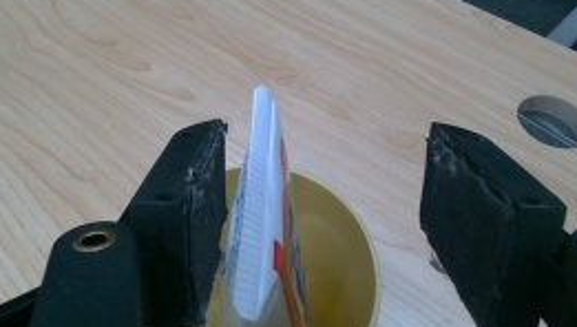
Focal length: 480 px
Compute the depth of the spot at (487, 310) in camera coordinates. Round it.
3 in

How far is the spot at (47, 122) from where the picture was taken? Round it.
13 in

Is the spot at (27, 177) set back farther from the camera than the round yellow ceramic mug located at (348, 261)? (yes/no)
Yes

How far is the spot at (487, 310) located from the round yellow ceramic mug located at (348, 261)? Round it.
4 in

is the spot at (244, 279) more distant from the lens than the spot at (365, 288)
(yes/no)
No

